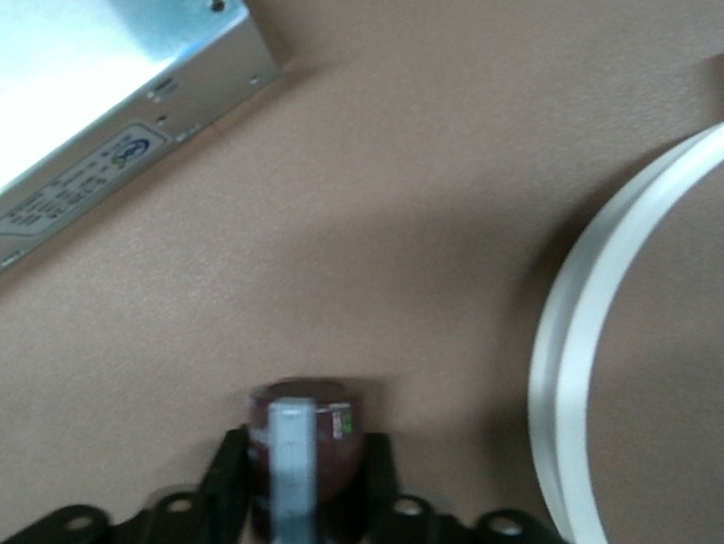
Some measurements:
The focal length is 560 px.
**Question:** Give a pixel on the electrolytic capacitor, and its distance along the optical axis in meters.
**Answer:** (300, 477), 0.132 m

